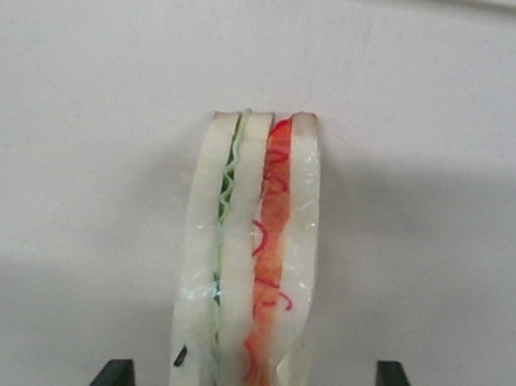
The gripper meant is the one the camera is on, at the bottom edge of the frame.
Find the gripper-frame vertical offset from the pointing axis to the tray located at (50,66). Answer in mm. 103 millimeters up.
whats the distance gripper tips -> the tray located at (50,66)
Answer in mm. 158 millimeters.
